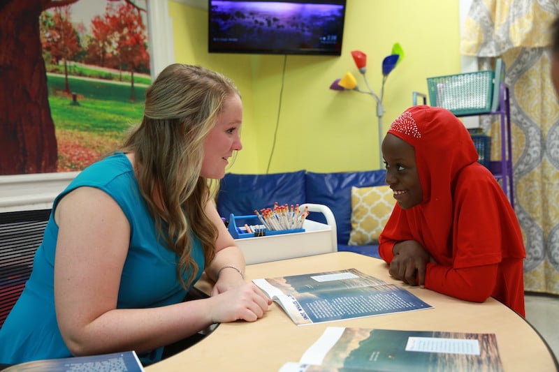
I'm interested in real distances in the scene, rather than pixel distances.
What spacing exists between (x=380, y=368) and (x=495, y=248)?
0.48 metres

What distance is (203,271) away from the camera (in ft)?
4.39

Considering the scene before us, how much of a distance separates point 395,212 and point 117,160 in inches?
30.3

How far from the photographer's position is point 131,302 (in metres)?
1.07

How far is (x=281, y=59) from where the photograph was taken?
13.2 feet

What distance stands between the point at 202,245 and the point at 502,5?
2.68 m

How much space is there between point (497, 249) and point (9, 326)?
1.08m

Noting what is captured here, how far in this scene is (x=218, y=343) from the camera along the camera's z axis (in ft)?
2.85

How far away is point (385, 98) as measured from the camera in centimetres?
355

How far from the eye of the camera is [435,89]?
2936mm

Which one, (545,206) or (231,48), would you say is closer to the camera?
(545,206)

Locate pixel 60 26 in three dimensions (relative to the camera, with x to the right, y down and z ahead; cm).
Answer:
(-129, -94, 276)

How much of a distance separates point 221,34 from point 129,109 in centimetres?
95

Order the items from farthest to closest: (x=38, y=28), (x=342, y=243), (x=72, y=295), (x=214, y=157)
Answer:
(x=342, y=243) → (x=38, y=28) → (x=214, y=157) → (x=72, y=295)

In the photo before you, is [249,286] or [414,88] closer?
[249,286]

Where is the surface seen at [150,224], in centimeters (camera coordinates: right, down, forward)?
(-29, 9, 107)

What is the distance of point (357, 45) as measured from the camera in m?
3.67

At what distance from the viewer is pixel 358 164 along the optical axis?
3.75 meters

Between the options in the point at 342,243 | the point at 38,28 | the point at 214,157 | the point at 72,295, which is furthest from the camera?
the point at 342,243

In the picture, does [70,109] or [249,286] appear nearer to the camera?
[249,286]

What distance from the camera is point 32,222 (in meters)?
1.26

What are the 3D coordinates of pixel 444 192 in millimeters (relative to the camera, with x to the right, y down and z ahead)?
(391, 17, 1114)

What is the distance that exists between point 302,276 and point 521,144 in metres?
2.40
